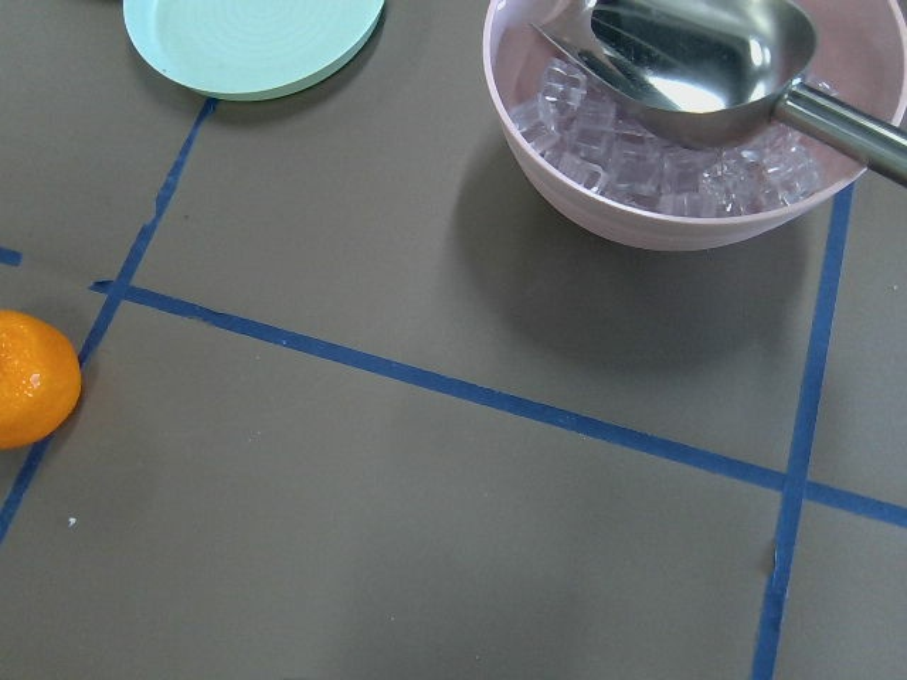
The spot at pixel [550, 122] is 5.0 centimeters above the table.
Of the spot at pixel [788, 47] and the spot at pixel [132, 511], the spot at pixel [132, 511] is lower.
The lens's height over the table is 35.7 centimeters.
